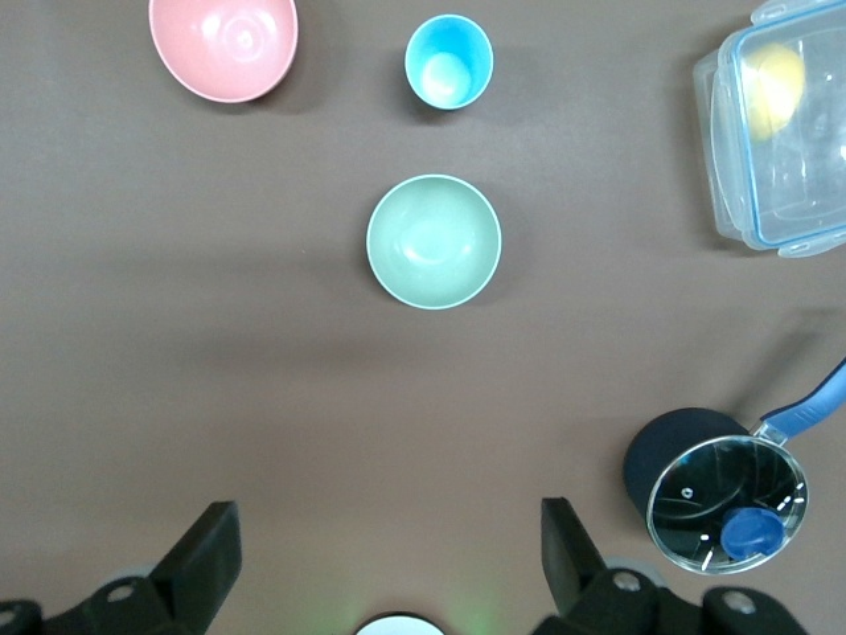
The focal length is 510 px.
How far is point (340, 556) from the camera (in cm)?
66.8
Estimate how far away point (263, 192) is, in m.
0.554
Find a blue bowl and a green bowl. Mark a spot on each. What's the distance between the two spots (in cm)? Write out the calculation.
Blue bowl: pixel (451, 52), depth ≈ 50.9 cm
Green bowl: pixel (432, 232), depth ≈ 56.2 cm
Offset in the image plane ≈ 17.3 cm
Depth offset = 56.2 - 50.9 = 5.3 cm
Straight-line distance = √(offset in the image plane² + depth offset²) = √(17.3² + 5.3²) = 18.1 cm
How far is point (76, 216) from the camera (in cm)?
56.0
